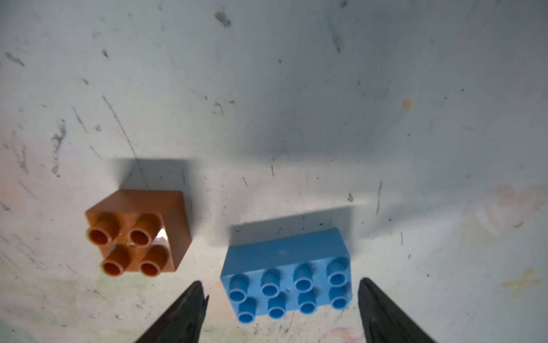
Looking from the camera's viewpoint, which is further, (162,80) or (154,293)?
(154,293)

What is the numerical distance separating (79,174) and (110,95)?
0.043 m

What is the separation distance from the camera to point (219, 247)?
0.369 ft

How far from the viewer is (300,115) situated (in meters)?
0.085

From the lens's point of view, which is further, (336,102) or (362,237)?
(362,237)

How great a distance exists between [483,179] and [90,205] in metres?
0.204

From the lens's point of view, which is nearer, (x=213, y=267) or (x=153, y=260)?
(x=153, y=260)

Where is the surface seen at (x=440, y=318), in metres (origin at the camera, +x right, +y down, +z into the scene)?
(0.119, 0.096, 0.140)

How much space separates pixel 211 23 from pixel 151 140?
5.3cm

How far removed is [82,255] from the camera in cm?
11.3

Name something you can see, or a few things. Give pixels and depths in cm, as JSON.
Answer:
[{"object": "light blue brick", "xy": [286, 282], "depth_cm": 9.8}]

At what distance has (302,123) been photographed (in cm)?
8.6

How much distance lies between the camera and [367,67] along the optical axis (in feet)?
0.258

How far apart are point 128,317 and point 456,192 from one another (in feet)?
0.714

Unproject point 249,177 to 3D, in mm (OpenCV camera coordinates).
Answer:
(-14, 0, 96)

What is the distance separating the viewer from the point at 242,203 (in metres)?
0.102

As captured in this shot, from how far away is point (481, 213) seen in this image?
106 mm

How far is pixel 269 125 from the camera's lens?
0.086 metres
